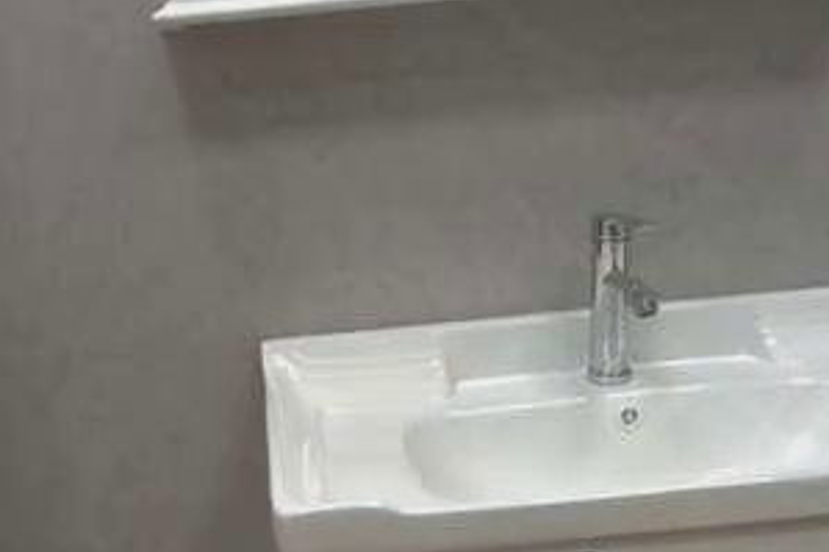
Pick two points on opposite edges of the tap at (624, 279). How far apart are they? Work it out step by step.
Actual size ≈ 18.9 cm
Edge pixels: (620, 382), (627, 218)
Apparent size = √((627 − 620)² + (382 − 218)²) = 164 px
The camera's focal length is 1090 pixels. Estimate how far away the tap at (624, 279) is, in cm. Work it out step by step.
Distance from the camera = focal length × actual size ÷ apparent size = 1090 × 18.9 ÷ 164 = 125.6 cm
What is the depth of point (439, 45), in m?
1.241
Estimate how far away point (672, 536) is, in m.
0.871
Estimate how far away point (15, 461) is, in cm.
133.1
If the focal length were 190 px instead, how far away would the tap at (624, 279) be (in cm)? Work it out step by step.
Distance from the camera = focal length × actual size ÷ apparent size = 190 × 18.9 ÷ 164 = 21.9 cm
